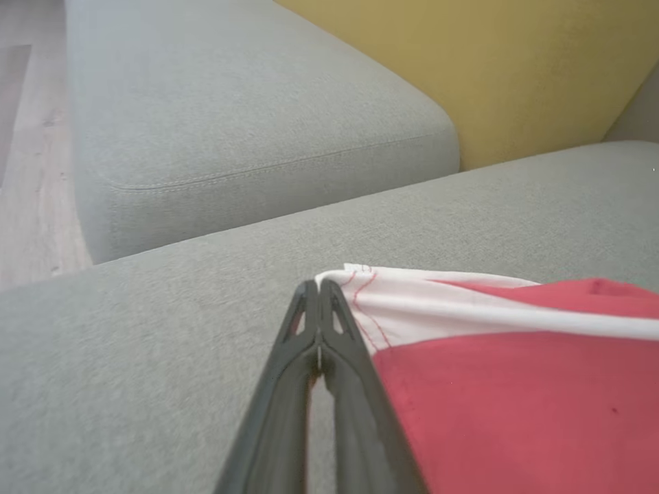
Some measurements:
Is the surface at (x=541, y=90) nearer the camera than the surface at (x=293, y=277), or is it the reverse?

The nearer one is the surface at (x=293, y=277).

in the picture how much farther away the surface at (x=144, y=90) is than the surface at (x=573, y=228)

14.5 cm, approximately.

dist the surface at (x=541, y=90) to the surface at (x=573, y=228)?

Best guess: 30.7 cm.

what depth is the surface at (x=601, y=122) at

Around 61.1 cm.

